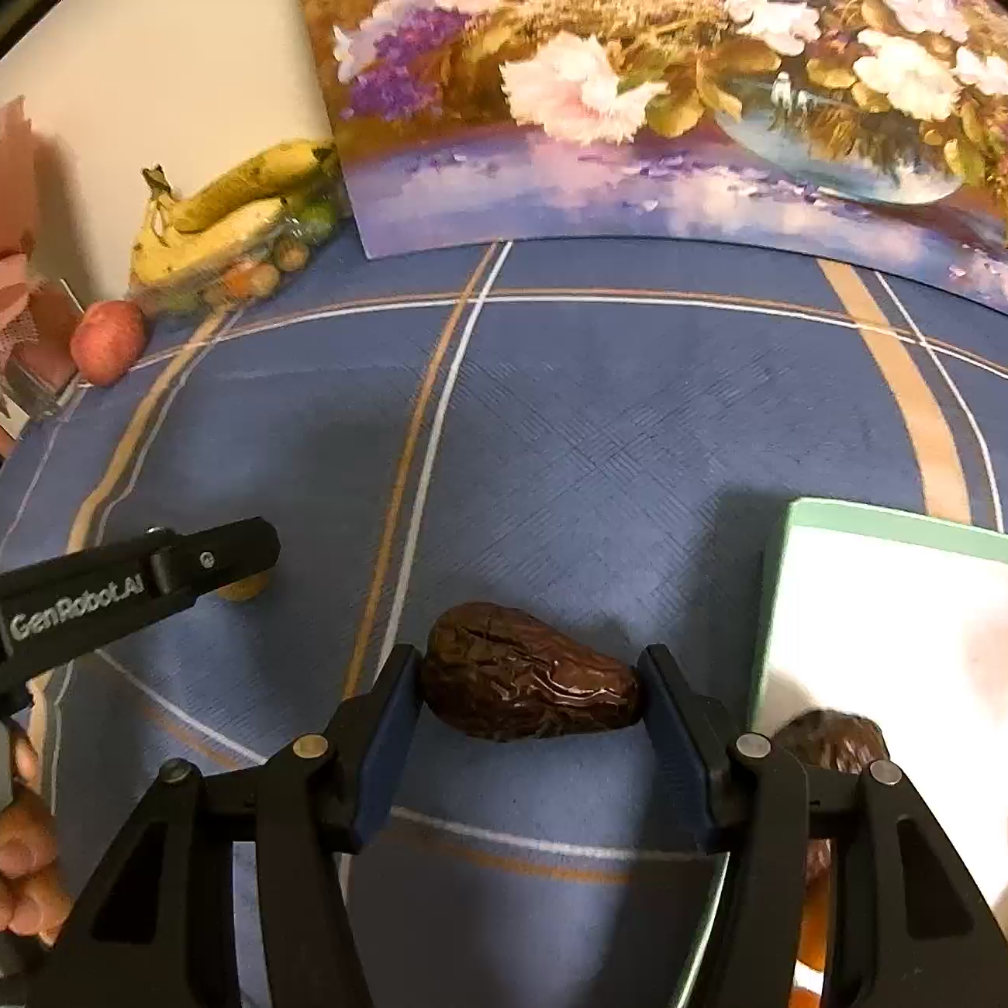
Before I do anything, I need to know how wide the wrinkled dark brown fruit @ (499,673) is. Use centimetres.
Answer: 2.7 cm
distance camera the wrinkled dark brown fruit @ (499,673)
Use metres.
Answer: 0.100 m
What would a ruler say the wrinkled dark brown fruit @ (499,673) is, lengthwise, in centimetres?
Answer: 4.9 cm
